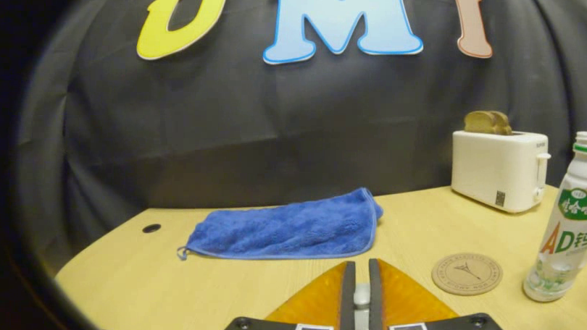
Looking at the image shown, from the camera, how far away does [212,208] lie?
0.635 m

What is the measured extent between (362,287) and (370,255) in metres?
0.253

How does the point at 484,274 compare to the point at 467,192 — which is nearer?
the point at 484,274

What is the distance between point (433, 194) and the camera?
0.512 m

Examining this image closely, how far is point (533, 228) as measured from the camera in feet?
0.751

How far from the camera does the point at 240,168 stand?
590 millimetres

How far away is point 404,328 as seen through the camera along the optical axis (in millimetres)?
55

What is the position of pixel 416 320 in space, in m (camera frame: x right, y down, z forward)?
(0.040, 0.070, 0.062)

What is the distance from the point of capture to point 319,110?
53.4 cm

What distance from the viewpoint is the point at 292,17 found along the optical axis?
1.610 feet

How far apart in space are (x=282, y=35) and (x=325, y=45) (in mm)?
115

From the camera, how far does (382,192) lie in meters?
0.571

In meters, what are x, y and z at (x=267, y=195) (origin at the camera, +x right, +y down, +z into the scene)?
(-0.069, 0.087, 0.606)

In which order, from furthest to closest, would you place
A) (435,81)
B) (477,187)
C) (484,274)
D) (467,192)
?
(435,81) → (467,192) → (477,187) → (484,274)

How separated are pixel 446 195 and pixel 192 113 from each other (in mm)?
692

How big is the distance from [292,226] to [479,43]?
760 millimetres

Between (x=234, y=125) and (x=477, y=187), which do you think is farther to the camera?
(x=234, y=125)

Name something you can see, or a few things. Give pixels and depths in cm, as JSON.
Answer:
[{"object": "mostly hidden lid knob", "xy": [361, 296], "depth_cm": 9.0}]
